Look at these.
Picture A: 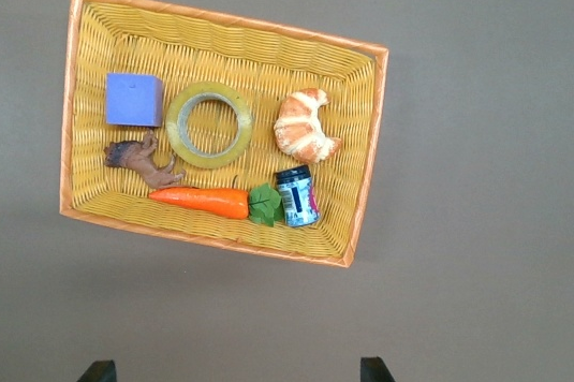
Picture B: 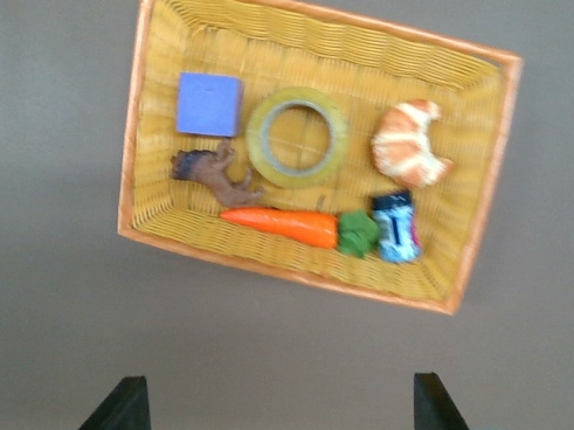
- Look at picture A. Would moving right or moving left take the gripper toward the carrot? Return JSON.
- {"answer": "left"}
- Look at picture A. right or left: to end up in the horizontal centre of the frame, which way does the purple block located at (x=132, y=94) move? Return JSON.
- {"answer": "right"}
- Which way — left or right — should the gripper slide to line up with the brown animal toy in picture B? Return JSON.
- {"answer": "left"}
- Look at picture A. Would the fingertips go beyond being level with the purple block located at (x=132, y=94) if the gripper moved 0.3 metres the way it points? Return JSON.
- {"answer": false}
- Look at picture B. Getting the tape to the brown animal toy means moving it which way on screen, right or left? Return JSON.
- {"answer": "left"}
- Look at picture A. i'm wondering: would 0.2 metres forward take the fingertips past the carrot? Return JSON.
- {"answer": false}
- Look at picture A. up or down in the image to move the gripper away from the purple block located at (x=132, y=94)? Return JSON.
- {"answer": "down"}
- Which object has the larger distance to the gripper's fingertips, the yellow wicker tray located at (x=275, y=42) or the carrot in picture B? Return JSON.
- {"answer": "yellow wicker tray"}
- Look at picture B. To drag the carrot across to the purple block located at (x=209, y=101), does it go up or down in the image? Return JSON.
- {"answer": "up"}
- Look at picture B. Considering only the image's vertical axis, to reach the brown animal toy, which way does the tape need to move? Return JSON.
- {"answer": "down"}
